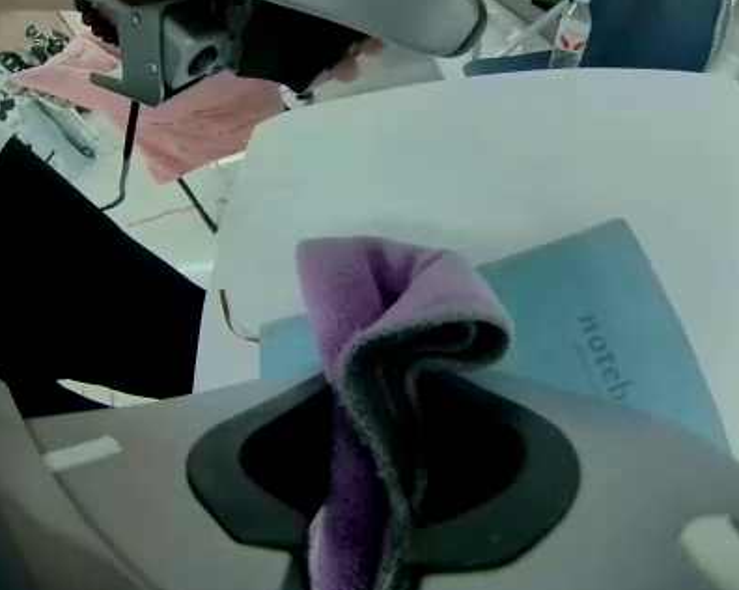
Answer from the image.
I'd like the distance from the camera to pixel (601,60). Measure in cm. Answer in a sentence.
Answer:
It's about 37.8 cm away.
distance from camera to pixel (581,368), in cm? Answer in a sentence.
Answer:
I'd say 11.4 cm.
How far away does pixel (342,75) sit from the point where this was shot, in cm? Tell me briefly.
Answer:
Approximately 10.7 cm.
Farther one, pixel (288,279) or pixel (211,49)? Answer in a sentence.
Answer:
The farther one is pixel (288,279).
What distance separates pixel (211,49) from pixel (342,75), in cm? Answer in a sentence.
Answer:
The distance is about 6.5 cm.
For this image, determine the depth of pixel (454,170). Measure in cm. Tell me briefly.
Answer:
16.6 cm.
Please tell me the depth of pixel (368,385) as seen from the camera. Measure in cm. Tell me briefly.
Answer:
9.4 cm, roughly.
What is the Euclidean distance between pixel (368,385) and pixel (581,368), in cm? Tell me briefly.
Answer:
Estimated: 9.9 cm.
